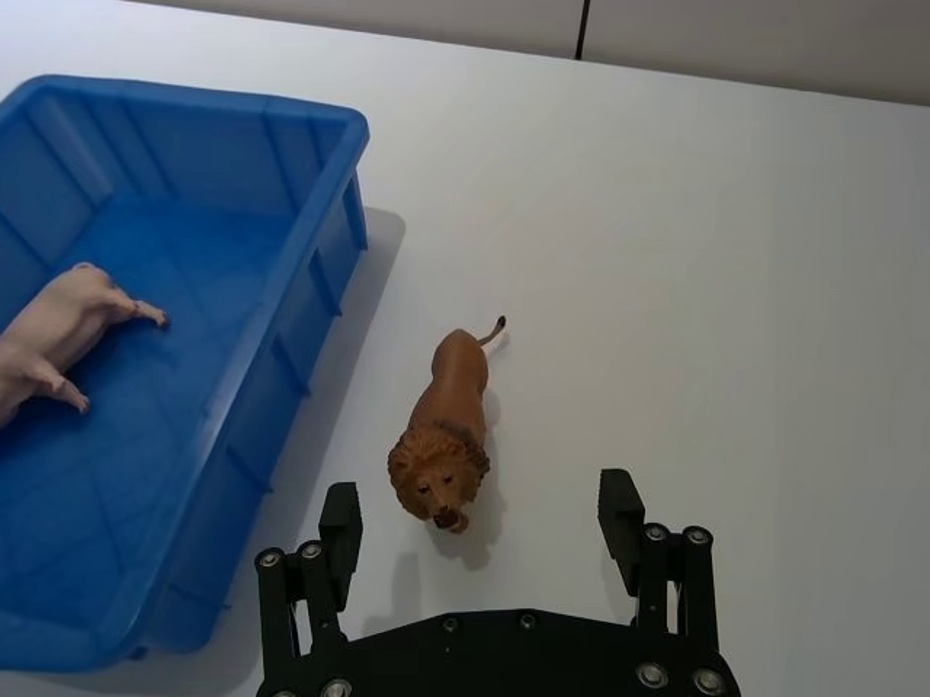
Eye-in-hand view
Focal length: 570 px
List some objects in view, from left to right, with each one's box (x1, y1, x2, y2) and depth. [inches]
- blue plastic bin: [0, 77, 368, 671]; 9.0 in
- pink pig figurine: [0, 263, 169, 428]; 10.1 in
- brown lion figurine: [388, 317, 506, 533]; 7.0 in

